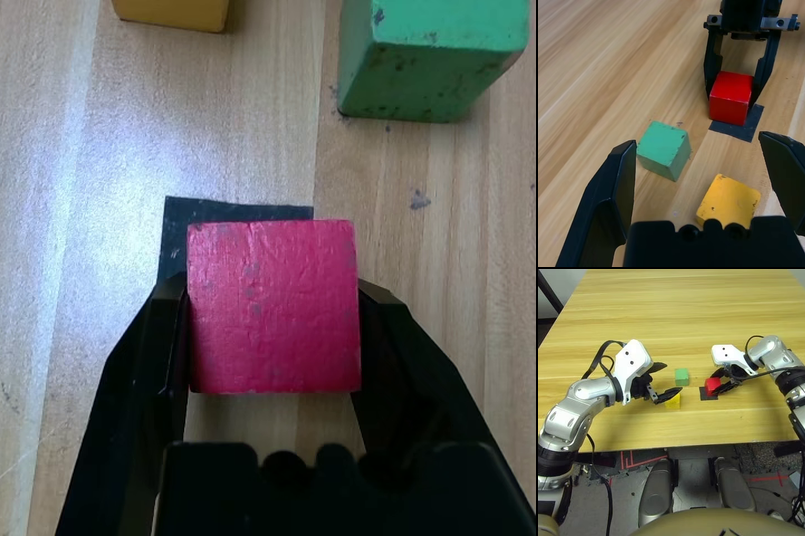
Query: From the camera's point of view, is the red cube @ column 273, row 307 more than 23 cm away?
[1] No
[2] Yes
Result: [1] No
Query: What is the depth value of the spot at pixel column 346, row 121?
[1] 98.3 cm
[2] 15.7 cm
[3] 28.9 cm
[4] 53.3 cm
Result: [2] 15.7 cm
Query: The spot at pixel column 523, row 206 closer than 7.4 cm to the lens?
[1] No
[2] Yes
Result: [1] No
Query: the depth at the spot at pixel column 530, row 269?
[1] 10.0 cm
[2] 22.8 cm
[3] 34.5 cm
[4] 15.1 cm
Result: [4] 15.1 cm
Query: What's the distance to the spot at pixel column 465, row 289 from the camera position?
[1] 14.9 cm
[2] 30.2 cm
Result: [1] 14.9 cm
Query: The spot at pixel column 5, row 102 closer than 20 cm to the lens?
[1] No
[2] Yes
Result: [2] Yes
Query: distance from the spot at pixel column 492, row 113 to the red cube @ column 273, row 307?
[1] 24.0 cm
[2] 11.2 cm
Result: [2] 11.2 cm
